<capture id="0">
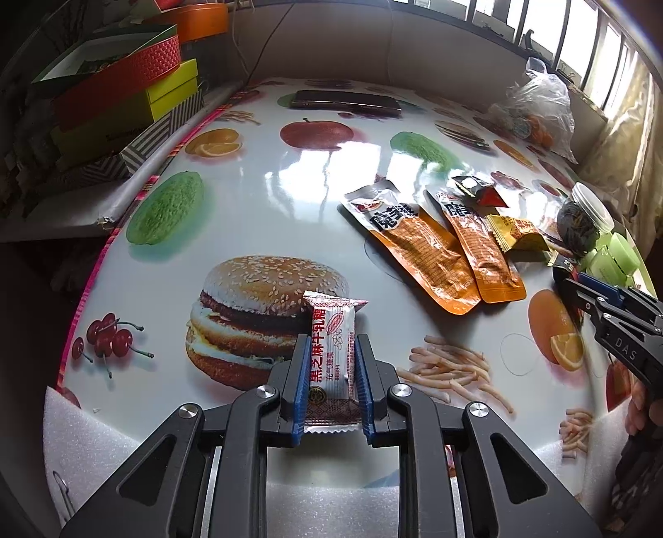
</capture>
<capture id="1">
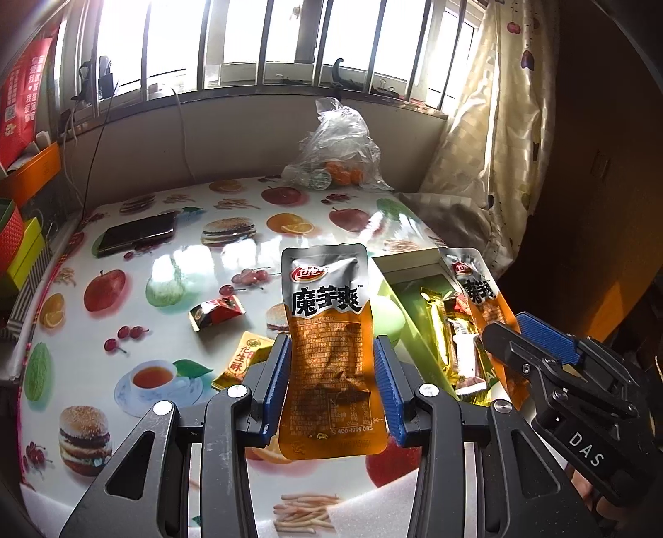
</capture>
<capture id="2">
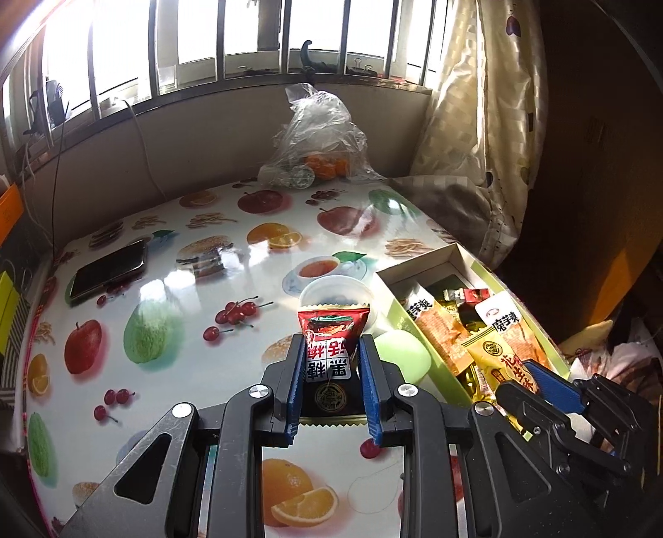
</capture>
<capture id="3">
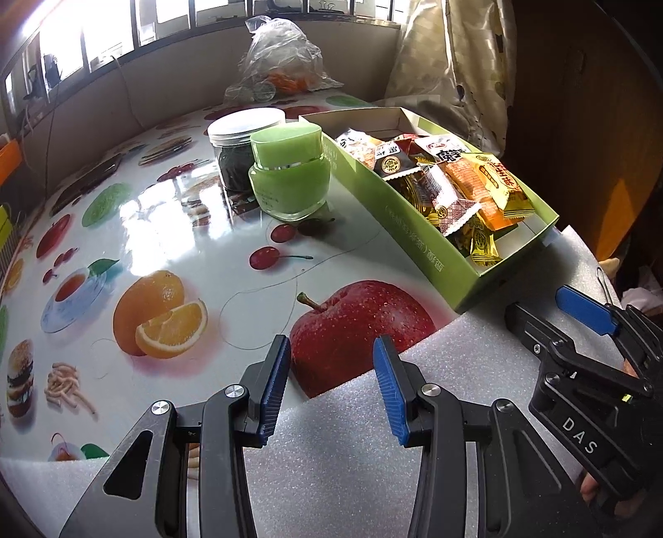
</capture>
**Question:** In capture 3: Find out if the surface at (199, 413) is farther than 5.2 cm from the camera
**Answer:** yes

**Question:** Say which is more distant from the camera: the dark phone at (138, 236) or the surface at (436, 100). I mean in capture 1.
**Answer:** the surface at (436, 100)

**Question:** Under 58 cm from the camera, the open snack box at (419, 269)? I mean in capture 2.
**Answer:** yes

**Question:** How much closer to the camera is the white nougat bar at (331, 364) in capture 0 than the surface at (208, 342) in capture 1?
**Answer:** 14.4 cm

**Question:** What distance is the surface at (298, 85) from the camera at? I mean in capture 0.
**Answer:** ~37.7 cm

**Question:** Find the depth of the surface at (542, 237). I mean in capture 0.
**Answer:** ~16.9 cm

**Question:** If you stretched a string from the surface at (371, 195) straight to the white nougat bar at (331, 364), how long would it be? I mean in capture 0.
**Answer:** ~13.8 cm

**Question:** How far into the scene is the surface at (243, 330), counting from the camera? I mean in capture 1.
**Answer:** ~27.0 cm

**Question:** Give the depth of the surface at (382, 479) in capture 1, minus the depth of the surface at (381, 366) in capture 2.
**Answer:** 8.2 cm

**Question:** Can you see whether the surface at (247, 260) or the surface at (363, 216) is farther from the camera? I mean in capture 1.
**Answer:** the surface at (363, 216)

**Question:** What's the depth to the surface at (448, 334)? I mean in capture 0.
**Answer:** ~13.7 cm

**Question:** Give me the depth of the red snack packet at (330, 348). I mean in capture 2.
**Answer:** ~11.3 cm

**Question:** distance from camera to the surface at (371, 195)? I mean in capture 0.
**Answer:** ~19.2 cm

